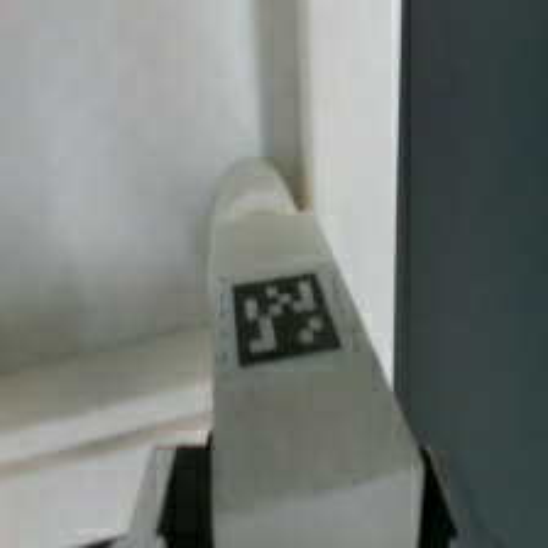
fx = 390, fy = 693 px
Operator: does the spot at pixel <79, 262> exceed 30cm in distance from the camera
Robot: no
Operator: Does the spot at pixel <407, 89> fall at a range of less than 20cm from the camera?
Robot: yes
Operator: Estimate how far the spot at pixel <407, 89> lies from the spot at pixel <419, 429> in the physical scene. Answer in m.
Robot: Close to 0.090m.
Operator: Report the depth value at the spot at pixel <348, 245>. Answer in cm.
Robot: That's 12.9cm.
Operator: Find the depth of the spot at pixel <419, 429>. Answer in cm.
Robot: The camera is 18.3cm from the spot at pixel <419, 429>.
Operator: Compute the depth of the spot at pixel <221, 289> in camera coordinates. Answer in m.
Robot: Looks like 0.095m.
